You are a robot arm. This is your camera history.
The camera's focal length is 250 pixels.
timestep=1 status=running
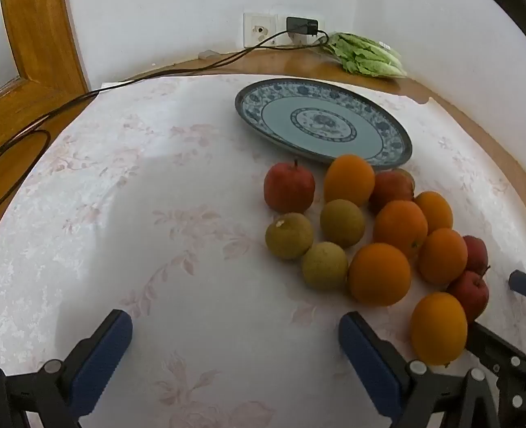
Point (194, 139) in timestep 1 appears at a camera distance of 20.4 cm.
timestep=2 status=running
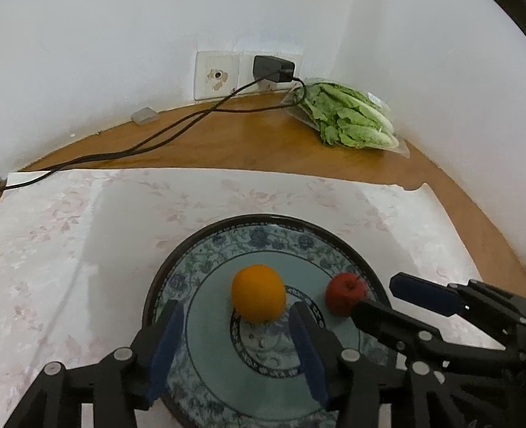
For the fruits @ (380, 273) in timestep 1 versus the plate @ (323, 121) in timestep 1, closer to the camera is the fruits.
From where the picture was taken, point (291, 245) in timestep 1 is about 12.1 cm away.
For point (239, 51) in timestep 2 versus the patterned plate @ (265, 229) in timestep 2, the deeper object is point (239, 51) in timestep 2.
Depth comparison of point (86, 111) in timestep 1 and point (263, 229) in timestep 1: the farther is point (86, 111) in timestep 1.
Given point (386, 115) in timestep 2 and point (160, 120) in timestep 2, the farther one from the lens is point (386, 115) in timestep 2.
